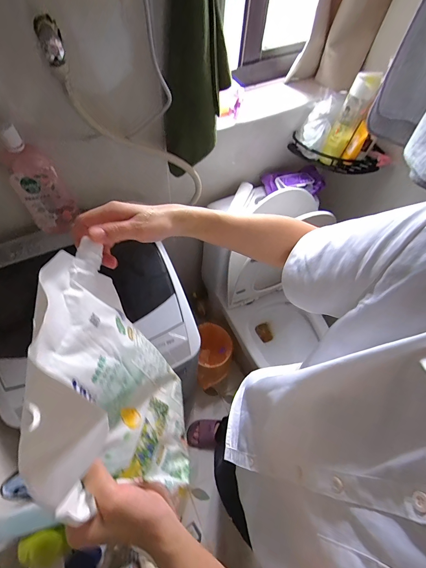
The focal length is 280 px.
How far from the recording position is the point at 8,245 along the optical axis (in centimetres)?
68.5

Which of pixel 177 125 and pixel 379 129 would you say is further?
pixel 379 129

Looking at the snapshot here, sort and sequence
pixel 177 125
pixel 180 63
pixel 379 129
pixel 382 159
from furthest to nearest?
pixel 382 159 > pixel 379 129 > pixel 177 125 > pixel 180 63

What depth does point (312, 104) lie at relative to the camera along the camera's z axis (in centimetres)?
84.8

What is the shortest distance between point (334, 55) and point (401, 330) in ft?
3.093

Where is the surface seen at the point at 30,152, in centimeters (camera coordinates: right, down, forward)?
(-37.6, -26.6, 58.0)

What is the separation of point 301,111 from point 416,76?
0.842 feet

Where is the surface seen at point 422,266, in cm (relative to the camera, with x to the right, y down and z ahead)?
(13.7, -1.0, 19.9)

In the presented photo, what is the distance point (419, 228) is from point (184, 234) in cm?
23.8

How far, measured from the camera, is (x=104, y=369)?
9.86 inches

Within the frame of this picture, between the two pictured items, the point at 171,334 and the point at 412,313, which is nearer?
the point at 412,313

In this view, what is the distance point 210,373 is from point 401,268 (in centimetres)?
109.6

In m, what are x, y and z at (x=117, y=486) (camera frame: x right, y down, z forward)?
(-0.085, 0.180, 0.230)

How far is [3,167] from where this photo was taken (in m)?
0.608

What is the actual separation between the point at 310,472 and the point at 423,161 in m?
0.642

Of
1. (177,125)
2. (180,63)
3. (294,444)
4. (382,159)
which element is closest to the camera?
(294,444)

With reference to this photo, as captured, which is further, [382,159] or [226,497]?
[382,159]

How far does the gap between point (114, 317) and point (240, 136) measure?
2.659 ft

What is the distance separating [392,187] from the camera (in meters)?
0.896

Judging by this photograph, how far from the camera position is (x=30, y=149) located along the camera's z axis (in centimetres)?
57.8

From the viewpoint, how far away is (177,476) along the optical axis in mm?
308

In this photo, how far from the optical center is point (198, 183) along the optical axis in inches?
31.44

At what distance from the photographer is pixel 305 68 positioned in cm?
87.9
